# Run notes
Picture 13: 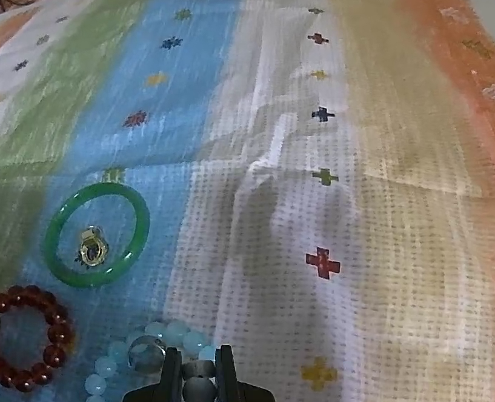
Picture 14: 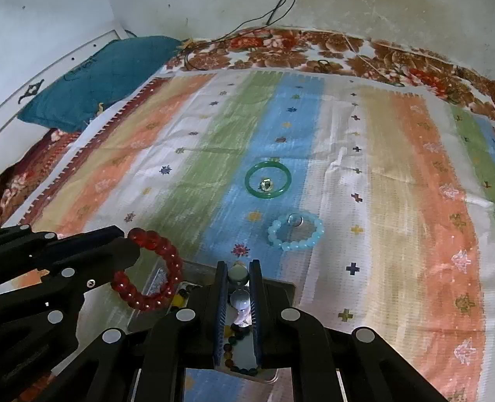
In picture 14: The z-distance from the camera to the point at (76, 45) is 72 centimetres.
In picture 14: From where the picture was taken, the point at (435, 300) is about 21 centimetres away.
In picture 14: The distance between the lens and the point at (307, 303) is 25 centimetres.
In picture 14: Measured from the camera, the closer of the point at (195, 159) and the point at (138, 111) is the point at (195, 159).
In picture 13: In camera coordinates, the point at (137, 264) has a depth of 21 centimetres.
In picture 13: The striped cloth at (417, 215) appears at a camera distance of 21 centimetres.
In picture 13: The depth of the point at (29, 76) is 35 centimetres.
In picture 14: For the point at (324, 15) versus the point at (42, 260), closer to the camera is the point at (42, 260).
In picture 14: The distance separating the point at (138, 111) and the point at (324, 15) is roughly 76 centimetres.
